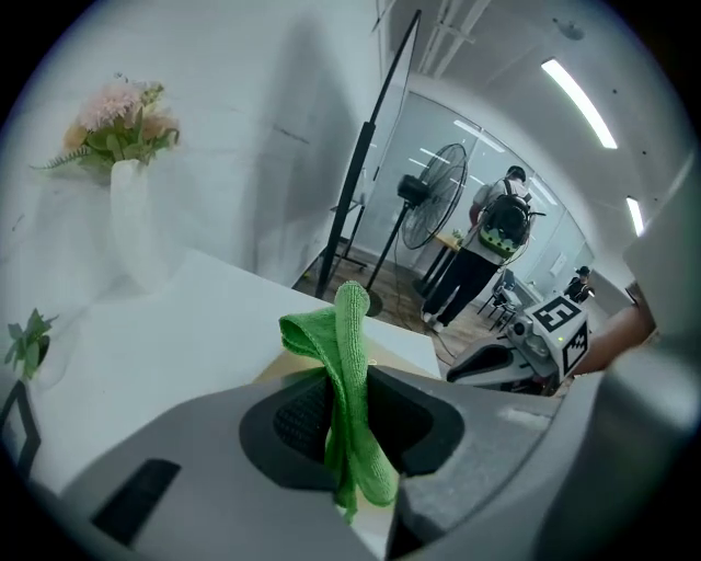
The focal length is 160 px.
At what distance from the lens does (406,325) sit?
5.009 feet

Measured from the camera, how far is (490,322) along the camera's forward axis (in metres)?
2.075

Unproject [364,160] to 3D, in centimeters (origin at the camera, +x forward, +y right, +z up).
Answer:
(46.3, 4.7, 39.2)

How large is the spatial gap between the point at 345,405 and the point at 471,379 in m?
0.167

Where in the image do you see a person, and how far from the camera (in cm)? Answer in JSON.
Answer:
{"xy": [489, 247], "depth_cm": 104.7}

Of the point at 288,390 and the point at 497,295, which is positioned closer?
the point at 288,390

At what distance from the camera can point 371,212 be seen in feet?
7.847

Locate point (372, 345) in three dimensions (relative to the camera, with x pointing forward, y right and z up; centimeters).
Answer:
(20.1, 3.0, -8.1)

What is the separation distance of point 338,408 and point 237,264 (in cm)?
63.2

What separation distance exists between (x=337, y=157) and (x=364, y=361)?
149.1 centimetres

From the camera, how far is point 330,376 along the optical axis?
88mm

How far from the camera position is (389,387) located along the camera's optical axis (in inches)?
2.83

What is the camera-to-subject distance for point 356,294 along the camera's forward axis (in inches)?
4.05

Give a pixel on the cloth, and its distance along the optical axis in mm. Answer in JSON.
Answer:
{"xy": [345, 379], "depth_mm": 87}

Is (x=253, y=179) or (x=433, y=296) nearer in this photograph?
(x=253, y=179)

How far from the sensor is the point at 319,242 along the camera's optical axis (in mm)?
1676

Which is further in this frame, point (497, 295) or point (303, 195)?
point (497, 295)

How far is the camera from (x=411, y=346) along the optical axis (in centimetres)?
28.3

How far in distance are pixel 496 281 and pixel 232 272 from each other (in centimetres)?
329.5
